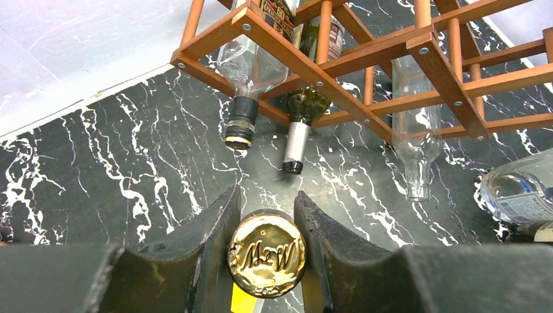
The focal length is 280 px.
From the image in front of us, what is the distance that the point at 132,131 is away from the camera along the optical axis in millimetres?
446

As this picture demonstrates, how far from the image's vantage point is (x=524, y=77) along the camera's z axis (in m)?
0.242

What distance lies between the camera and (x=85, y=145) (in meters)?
0.434

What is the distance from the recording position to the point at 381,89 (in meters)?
0.458

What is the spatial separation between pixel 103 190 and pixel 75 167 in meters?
0.059

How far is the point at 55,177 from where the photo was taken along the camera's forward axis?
41.5 centimetres

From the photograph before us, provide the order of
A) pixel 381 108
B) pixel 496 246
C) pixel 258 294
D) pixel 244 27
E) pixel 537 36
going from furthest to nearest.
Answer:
pixel 537 36
pixel 381 108
pixel 244 27
pixel 258 294
pixel 496 246

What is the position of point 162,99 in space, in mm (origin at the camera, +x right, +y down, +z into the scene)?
(-180, -99, 466)

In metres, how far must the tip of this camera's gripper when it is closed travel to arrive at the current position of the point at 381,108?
0.227

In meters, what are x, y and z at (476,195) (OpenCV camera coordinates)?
(0.327, 0.058, 0.445)

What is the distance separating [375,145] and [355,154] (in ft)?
0.132

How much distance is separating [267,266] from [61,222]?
429 millimetres

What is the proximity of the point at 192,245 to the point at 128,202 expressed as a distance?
38.8cm

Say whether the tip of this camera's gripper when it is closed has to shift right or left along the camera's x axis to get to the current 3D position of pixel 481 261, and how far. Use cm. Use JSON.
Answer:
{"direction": "right", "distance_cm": 2.7}

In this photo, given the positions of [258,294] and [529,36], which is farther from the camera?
[529,36]

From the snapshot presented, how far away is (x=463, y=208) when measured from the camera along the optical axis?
0.439 meters

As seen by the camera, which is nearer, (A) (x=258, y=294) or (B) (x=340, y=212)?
(A) (x=258, y=294)

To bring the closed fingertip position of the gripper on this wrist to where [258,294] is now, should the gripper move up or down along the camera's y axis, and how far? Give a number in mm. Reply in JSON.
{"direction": "down", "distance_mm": 27}

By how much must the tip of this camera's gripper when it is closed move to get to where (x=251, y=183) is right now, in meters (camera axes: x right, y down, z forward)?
(-0.028, 0.019, 0.282)

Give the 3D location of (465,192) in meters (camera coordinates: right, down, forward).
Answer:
(0.311, 0.053, 0.448)

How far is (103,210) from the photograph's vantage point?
0.405 m

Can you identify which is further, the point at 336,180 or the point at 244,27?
the point at 336,180

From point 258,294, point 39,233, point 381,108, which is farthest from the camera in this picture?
point 39,233

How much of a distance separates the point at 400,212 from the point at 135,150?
1.379 ft

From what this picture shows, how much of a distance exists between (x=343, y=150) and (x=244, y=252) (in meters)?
0.388

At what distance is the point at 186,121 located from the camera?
456mm

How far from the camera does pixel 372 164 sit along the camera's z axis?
0.453 metres
